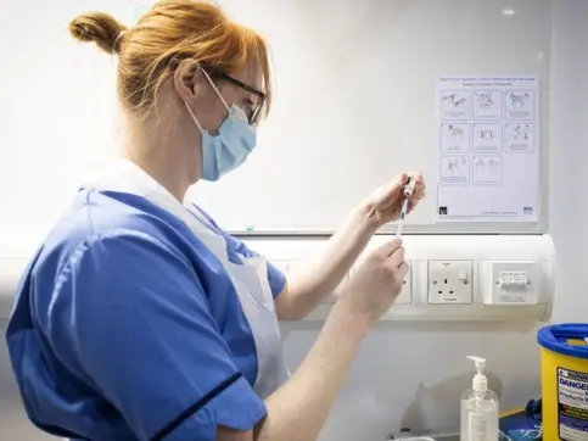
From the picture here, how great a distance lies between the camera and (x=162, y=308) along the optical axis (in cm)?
65

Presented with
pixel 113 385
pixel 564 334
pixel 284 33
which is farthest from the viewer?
pixel 284 33

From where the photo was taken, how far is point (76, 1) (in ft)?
4.22

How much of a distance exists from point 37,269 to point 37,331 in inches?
3.5

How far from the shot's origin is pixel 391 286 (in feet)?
2.84

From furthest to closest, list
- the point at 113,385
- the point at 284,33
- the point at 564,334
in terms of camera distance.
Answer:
1. the point at 284,33
2. the point at 564,334
3. the point at 113,385

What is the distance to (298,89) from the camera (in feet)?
4.08

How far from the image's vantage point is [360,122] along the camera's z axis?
1.24 meters

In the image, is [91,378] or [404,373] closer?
[91,378]

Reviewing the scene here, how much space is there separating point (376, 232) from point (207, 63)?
56 cm

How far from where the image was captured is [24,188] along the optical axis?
4.33 ft

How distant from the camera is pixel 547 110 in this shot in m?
1.20

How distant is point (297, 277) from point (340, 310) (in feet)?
1.03

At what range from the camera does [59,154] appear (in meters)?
1.31

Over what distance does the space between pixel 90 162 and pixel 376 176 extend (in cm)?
66

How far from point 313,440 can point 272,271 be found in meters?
0.42

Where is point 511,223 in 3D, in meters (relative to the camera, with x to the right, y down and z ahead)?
(0.49, 0.01, 1.22)

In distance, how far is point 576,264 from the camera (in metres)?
1.22

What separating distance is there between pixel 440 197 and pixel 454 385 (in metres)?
0.43

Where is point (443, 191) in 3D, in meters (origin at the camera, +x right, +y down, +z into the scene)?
(0.34, -0.06, 1.23)

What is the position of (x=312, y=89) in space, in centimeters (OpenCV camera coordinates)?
(4, -29, 124)

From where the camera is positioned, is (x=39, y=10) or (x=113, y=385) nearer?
(x=113, y=385)

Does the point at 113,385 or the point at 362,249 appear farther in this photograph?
the point at 362,249
